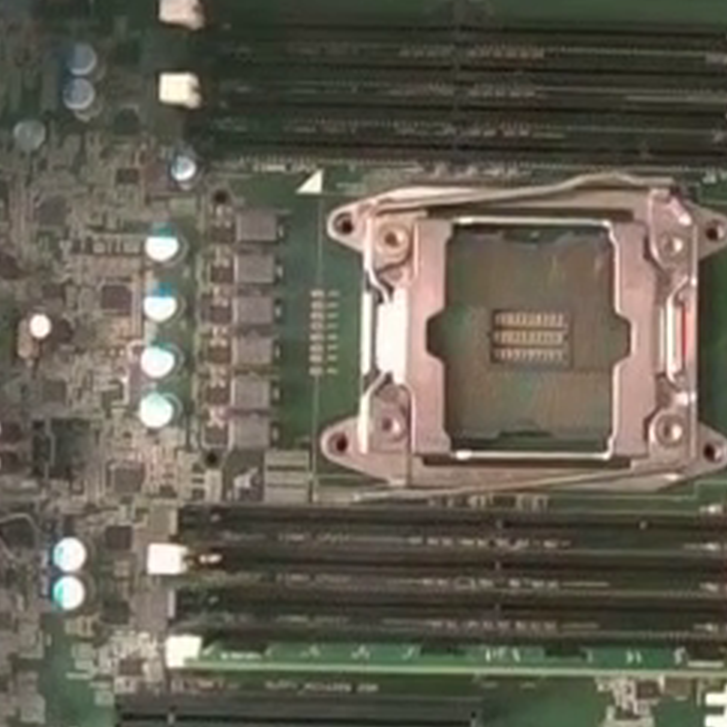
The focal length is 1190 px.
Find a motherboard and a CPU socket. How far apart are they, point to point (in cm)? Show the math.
Motherboard: at (449, 386), depth ~ 29.7 cm
CPU socket: at (527, 340), depth ~ 29.8 cm
Offset in the image plane ~ 2.3 cm
Depth offset = 29.8 - 29.7 = 0.1 cm
Total distance = sqrt(offset in the image plane**2 + depth offset**2) = sqrt(2.3**2 + 0.1**2) = 2.3 cm
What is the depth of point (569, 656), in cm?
29.2
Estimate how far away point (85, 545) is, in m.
0.298
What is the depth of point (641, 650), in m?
0.289
